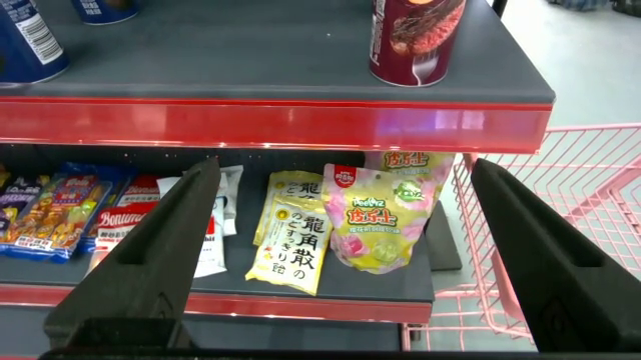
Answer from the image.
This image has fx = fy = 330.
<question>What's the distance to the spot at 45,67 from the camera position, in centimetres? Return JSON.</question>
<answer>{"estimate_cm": 27.8}</answer>
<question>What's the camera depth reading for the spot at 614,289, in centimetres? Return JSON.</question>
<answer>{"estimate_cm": 7.1}</answer>
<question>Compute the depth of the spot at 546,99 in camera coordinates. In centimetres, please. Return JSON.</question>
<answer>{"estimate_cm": 24.8}</answer>
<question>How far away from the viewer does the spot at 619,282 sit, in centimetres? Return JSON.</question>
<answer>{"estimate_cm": 7.3}</answer>
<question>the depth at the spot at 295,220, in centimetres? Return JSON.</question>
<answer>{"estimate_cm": 65.2}</answer>
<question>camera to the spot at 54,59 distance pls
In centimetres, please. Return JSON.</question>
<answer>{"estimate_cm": 28.2}</answer>
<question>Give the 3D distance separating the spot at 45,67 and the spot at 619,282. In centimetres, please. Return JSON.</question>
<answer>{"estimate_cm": 38.4}</answer>
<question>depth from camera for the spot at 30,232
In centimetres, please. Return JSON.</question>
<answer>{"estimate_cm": 63.9}</answer>
